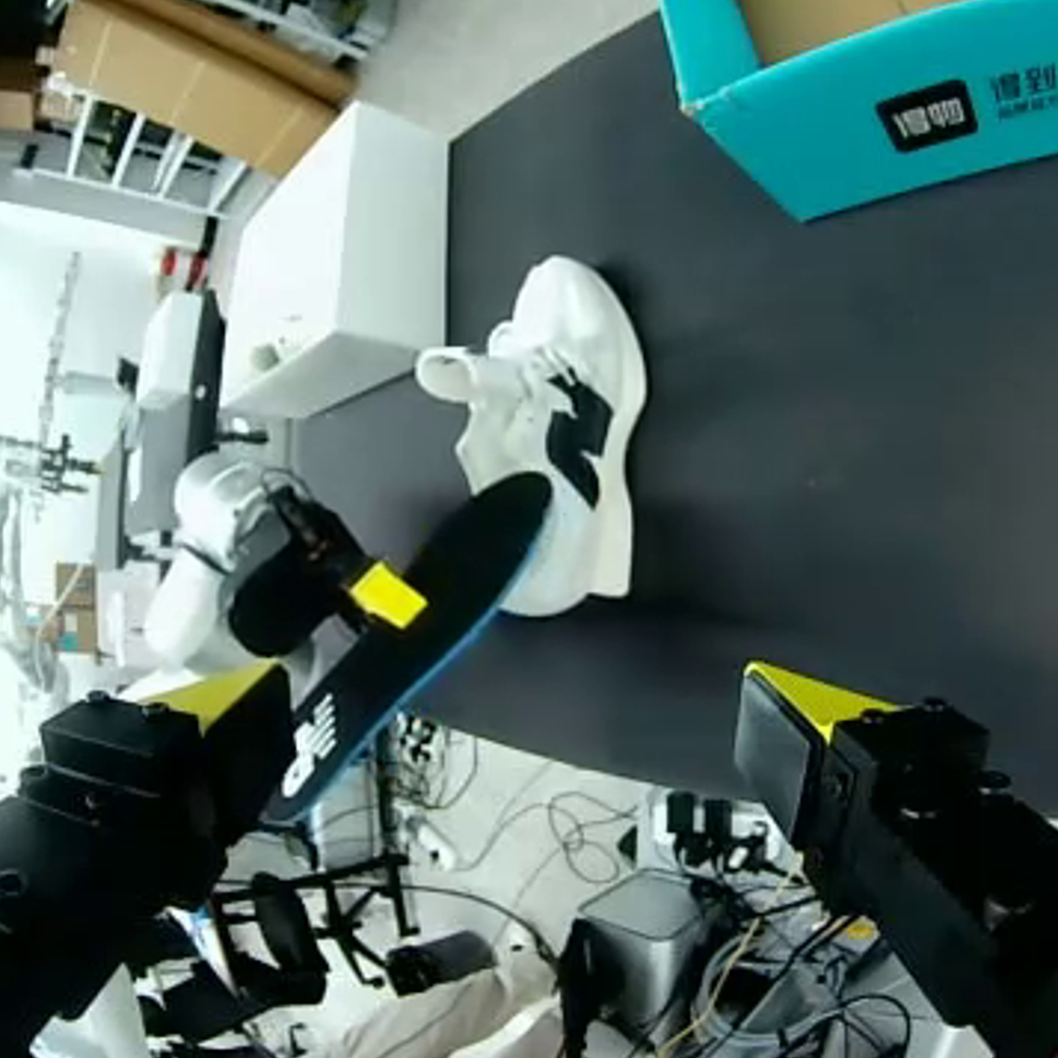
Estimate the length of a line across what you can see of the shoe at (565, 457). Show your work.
Actual size ~ 23.2 cm
Opposite edges: (511, 318), (619, 597)
Apparent size = sqrt((619 - 511)**2 + (597 - 318)**2) = 299 px
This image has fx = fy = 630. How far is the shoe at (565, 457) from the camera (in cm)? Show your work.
Depth = focal length * actual size / apparent size = 630 * 23.2 / 299 = 48.9 cm
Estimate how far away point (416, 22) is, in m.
2.648
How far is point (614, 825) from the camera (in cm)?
131.4
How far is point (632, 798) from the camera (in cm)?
129.4
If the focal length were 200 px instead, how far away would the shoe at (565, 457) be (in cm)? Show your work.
Depth = focal length * actual size / apparent size = 200 * 23.2 / 299 = 15.5 cm
